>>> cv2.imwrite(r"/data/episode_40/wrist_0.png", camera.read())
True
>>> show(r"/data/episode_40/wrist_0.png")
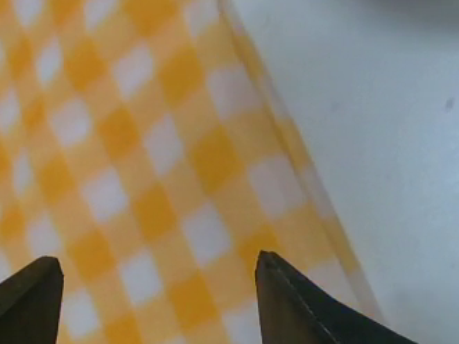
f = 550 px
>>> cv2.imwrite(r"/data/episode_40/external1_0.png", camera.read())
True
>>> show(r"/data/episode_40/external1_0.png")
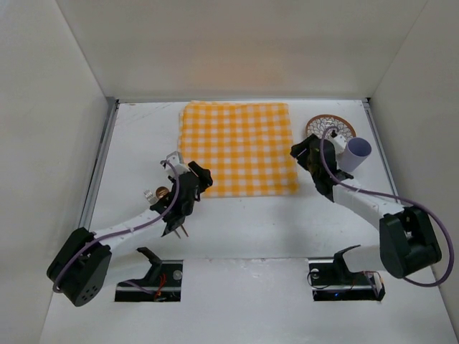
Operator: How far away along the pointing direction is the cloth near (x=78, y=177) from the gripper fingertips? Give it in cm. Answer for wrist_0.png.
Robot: Approximately 13.4 cm.
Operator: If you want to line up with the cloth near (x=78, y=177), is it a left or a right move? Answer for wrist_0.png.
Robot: Left.
